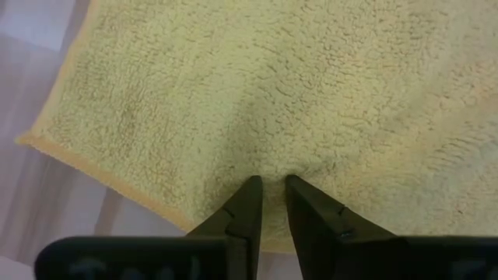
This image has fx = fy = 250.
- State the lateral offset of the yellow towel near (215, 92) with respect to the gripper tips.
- I'd say 1.0 in to the left.
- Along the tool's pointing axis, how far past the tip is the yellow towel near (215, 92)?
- Around 0.5 in forward.
